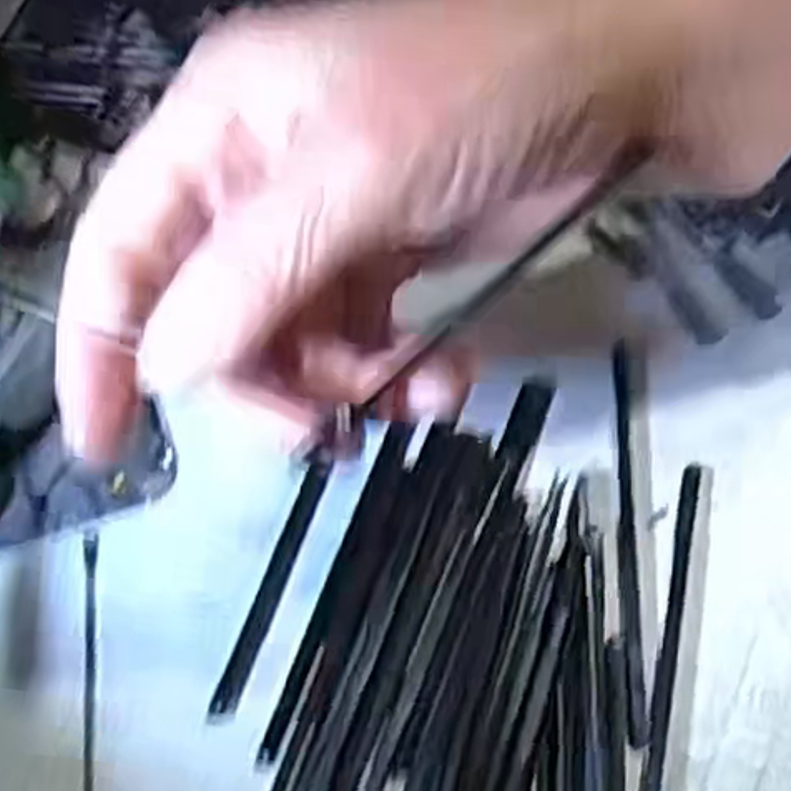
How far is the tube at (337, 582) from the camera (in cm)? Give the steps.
Edge pixels: (407, 430), (272, 763)
True size ≈ 8.1 cm
Size in the image = √((407 − 272)² + (763 − 430)²) = 359 px
Focal length ≈ 1130 px
Depth = focal length × true size / size in the image = 1130 × 8.1 / 359 = 25.5 cm
